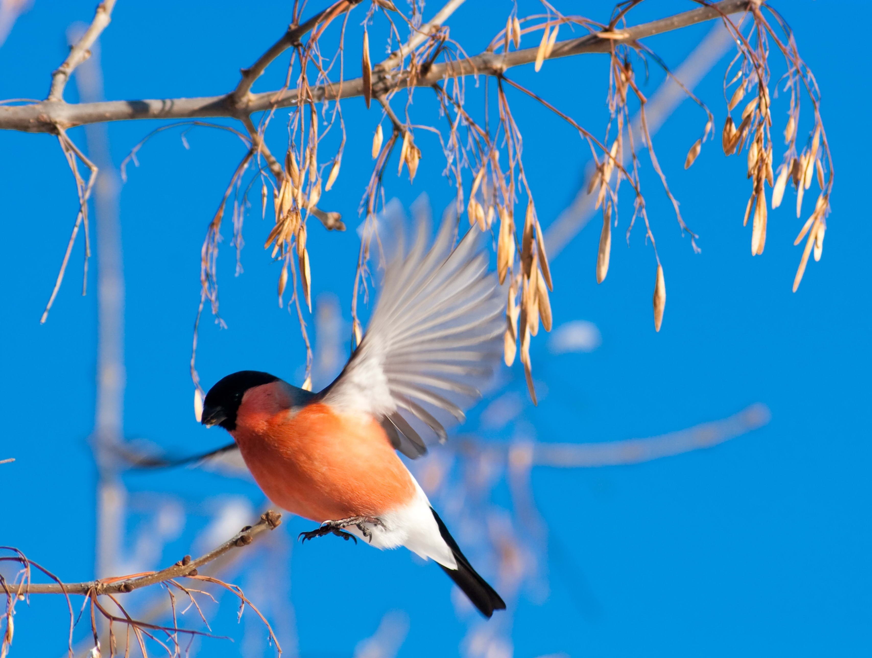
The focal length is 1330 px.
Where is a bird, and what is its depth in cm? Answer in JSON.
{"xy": [378, 405], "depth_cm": 55.4}
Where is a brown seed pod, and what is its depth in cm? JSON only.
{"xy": [604, 245], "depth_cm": 45.0}
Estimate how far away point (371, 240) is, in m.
0.51
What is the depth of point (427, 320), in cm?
53.7
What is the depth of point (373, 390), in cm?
54.9
